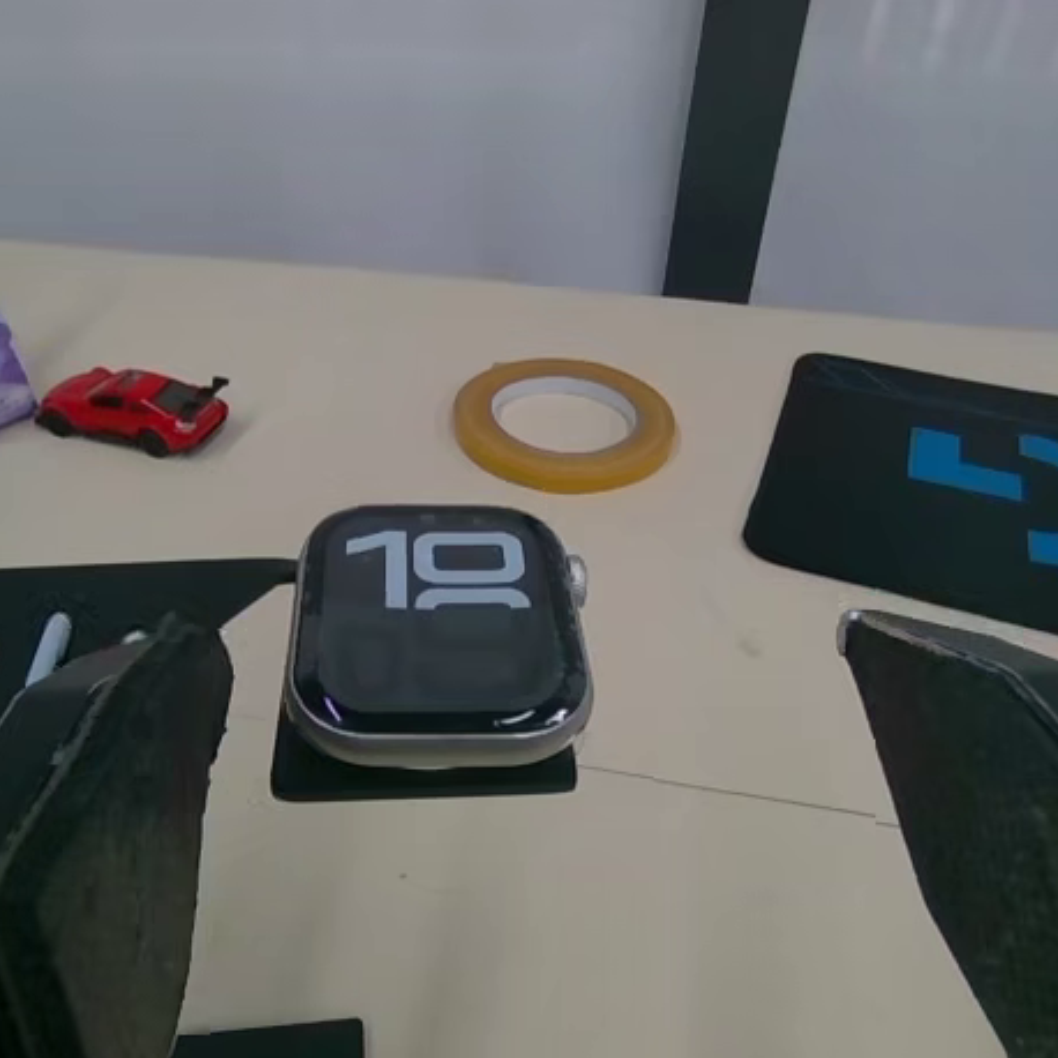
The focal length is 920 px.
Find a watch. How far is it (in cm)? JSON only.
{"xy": [435, 647], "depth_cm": 10.5}
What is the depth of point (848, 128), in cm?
65.3
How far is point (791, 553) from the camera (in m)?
0.40
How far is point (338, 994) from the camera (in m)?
0.25
